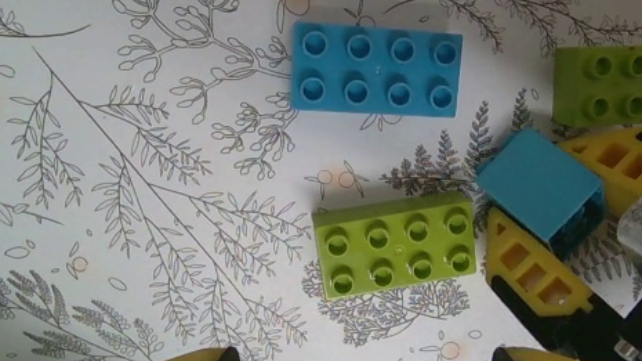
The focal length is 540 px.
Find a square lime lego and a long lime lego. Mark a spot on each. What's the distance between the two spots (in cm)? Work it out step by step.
Square lime lego: at (602, 86), depth ≈ 21.4 cm
Long lime lego: at (396, 246), depth ≈ 21.4 cm
Difference across the image ≈ 10.4 cm
Depth difference = 21.4 − 21.4 = 0.0 cm
Distance = √(difference across the image² + depth difference²) = √(10.4² + 0.0²) = 10.4 cm
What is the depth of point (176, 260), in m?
0.22
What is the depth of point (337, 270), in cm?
21.3
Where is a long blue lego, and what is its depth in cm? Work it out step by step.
Location: (376, 69)
Edge pixels: (291, 65), (459, 75)
Apparent span = √((459 − 291)² + (75 − 65)²) = 168 px
Real span ≈ 6.3 cm
Depth = focal length × real span / apparent span = 540 × 6.3 / 168 = 20.2 cm
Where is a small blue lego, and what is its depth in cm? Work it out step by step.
Location: (541, 188)
Edge pixels: (499, 152), (593, 229)
Apparent span = √((593 − 499)² + (229 − 152)²) = 122 px
Real span ≈ 5.1 cm
Depth = focal length × real span / apparent span = 540 × 5.1 / 122 = 22.6 cm
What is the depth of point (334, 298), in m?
0.21
